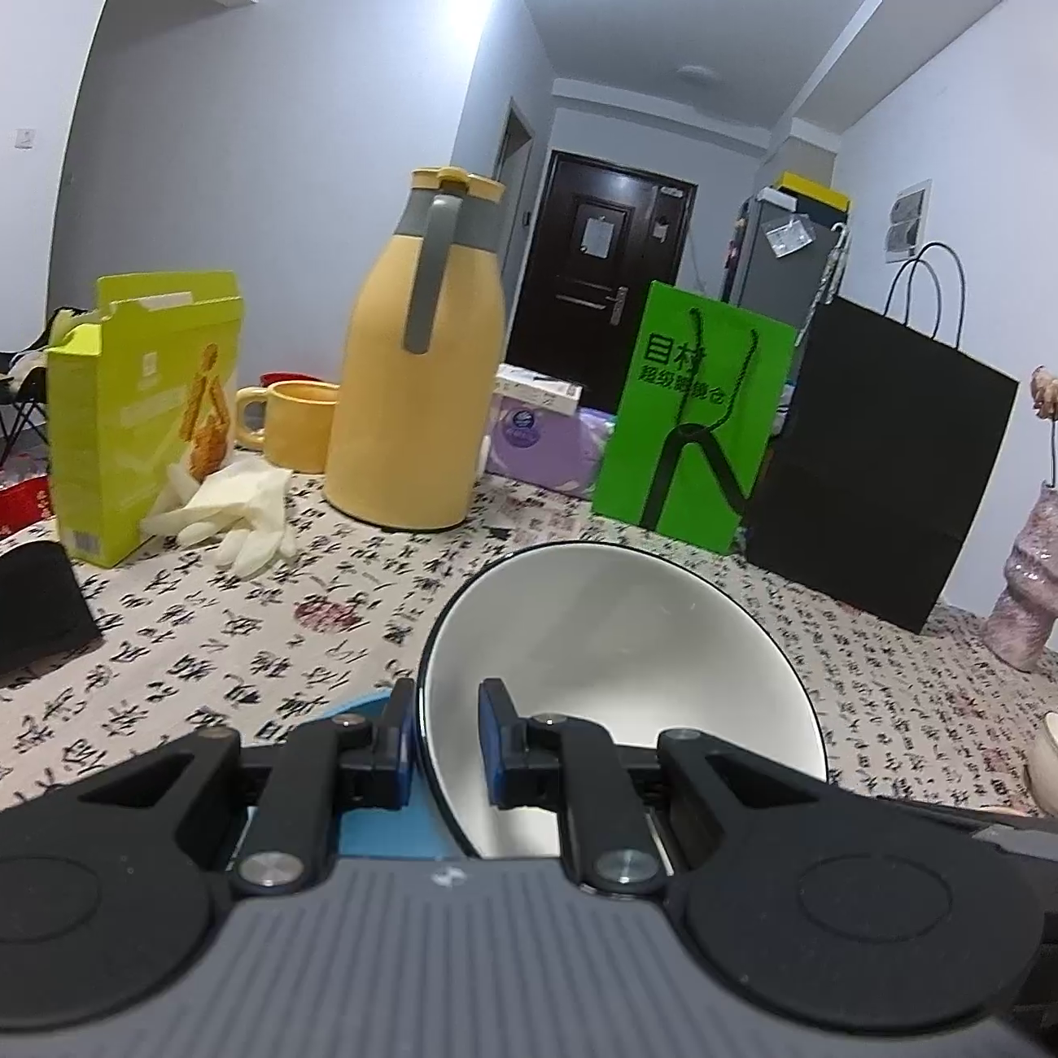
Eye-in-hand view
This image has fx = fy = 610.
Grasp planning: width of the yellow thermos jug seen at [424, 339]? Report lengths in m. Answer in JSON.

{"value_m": 0.137}

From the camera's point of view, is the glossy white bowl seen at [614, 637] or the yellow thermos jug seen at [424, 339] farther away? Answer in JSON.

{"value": "yellow thermos jug"}

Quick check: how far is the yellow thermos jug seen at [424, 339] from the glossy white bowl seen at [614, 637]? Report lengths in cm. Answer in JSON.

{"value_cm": 35.1}

